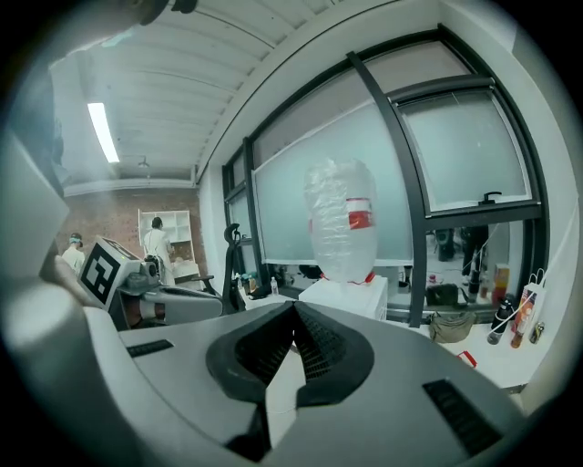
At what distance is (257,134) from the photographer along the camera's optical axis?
1.687 meters

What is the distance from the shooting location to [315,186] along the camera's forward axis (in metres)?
0.441

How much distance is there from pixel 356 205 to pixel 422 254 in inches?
23.79

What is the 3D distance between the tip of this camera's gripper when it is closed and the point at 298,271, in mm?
1424

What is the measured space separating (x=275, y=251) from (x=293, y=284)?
0.448 m

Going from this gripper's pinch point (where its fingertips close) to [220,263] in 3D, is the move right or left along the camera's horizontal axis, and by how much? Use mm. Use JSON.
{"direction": "left", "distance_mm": 1311}

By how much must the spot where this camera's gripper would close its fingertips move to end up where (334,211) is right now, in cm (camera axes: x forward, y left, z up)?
(31.8, -13.4, 12.6)

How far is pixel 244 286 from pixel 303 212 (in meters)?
1.205

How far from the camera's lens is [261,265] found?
1.797 metres

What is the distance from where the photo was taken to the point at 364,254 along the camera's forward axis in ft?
1.420

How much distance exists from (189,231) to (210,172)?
1.347 m

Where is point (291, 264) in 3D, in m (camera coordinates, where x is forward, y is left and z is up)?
(1.526, 0.032, -0.348)

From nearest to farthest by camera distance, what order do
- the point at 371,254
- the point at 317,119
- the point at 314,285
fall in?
the point at 371,254 < the point at 314,285 < the point at 317,119

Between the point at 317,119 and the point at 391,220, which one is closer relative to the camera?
the point at 391,220

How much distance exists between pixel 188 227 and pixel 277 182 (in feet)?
8.008

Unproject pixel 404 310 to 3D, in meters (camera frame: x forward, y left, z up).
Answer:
(0.762, -0.788, -0.552)

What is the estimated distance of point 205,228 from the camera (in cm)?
264.0

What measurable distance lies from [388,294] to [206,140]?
3.252m

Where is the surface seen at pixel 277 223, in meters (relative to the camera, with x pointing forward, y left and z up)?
(1.564, 0.200, 0.117)

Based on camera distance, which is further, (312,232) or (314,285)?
(314,285)

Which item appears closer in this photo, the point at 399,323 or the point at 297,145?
the point at 399,323

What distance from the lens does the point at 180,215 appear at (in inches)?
97.04

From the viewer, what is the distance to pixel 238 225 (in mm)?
1217

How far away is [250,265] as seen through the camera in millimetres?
2199

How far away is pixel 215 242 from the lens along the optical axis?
7.327 feet

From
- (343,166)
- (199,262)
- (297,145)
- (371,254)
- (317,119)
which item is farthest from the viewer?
(199,262)

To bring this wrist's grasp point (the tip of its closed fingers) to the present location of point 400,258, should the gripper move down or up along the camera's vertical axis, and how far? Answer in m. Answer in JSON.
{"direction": "down", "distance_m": 0.109}
